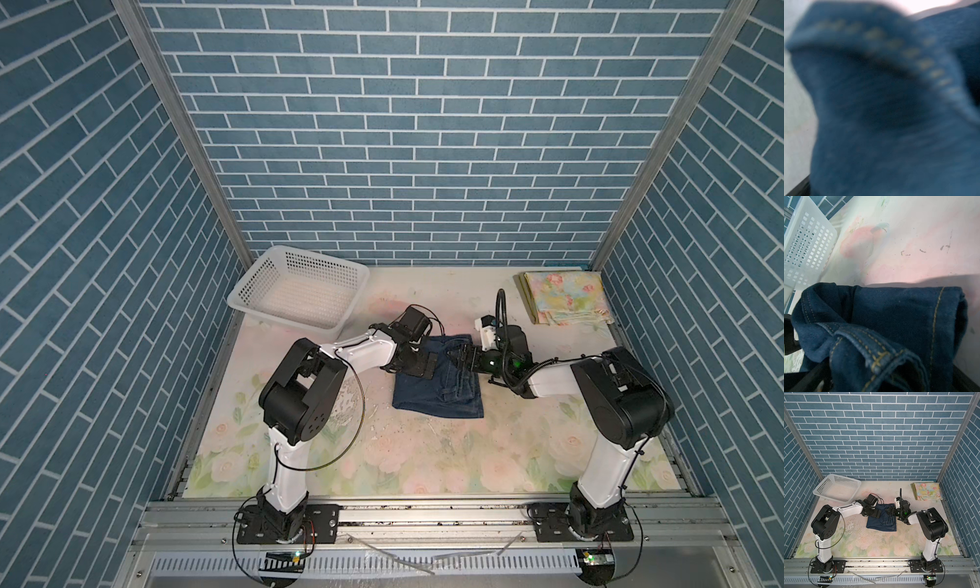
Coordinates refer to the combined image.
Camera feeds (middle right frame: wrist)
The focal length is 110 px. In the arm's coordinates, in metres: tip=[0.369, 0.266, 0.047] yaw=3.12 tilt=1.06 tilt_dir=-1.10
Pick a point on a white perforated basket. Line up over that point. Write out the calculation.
White perforated basket: at (808, 246)
Where the gripper would land: (902, 358)
Gap right in the image ≈ -0.227 m
Gap up in the image ≈ 0.249 m
Image right, in the arm's axes = (cos(yaw), sin(yaw)) = (cos(3.12), sin(3.12)) = (-1.000, 0.022)
Image up, in the arm's axes = (-sin(yaw), cos(yaw)) = (-0.022, -1.000)
Move = gap right × image right + gap up × image up = -0.227 × (-1.000, 0.022) + 0.249 × (-0.022, -1.000) = (0.222, -0.254) m
Goal = tip + move = (0.369, 0.266) + (0.222, -0.254) = (0.591, 0.012) m
Length of the move = √(0.222² + (-0.254)²) = 0.337 m
Lined up before moving (within 0.02 m)? 0.337 ≥ 0.02, so no
